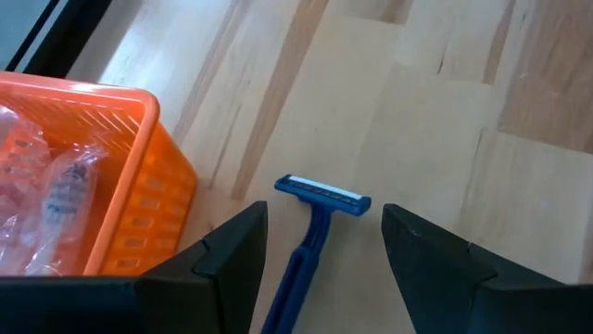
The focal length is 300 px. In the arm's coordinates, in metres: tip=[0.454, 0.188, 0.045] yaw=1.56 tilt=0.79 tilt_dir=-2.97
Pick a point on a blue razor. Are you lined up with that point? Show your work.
Blue razor: at (310, 243)
Spot straight below the gripper: (331, 234)
Offset right in the picture ≈ -0.009 m
Offset up in the picture ≈ -0.004 m
Picture right, in the arm's axes = (cos(yaw), sin(yaw)) = (cos(1.56), sin(1.56)) = (0.011, 1.000)
Picture up, in the arm's axes = (-sin(yaw), cos(yaw)) = (-1.000, 0.011)
Move = offset right × picture right + offset up × picture up = -0.009 × (0.011, 1.000) + (-0.004) × (-1.000, 0.011) = (0.004, -0.009) m
Goal = tip + move = (0.454, 0.188) + (0.004, -0.009) = (0.458, 0.179) m
Distance to move = √(0.004² + (-0.009)²) = 0.010 m
Lined up (within 0.02 m)? 0.010 < 0.02, so yes
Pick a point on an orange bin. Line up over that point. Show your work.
Orange bin: at (88, 176)
Spot straight below the gripper: (331, 234)
Offset right in the picture ≈ -0.116 m
Offset up in the picture ≈ 0.029 m
Picture right, in the arm's axes = (cos(yaw), sin(yaw)) = (cos(1.56), sin(1.56)) = (0.011, 1.000)
Picture up, in the arm's axes = (-sin(yaw), cos(yaw)) = (-1.000, 0.011)
Move = offset right × picture right + offset up × picture up = -0.116 × (0.011, 1.000) + 0.029 × (-1.000, 0.011) = (-0.030, -0.116) m
Goal = tip + move = (0.454, 0.188) + (-0.030, -0.116) = (0.424, 0.072) m
Distance to move = √((-0.030)² + (-0.116)²) = 0.120 m
Already lined up (within 0.02 m)? 0.120 ≥ 0.02, so no
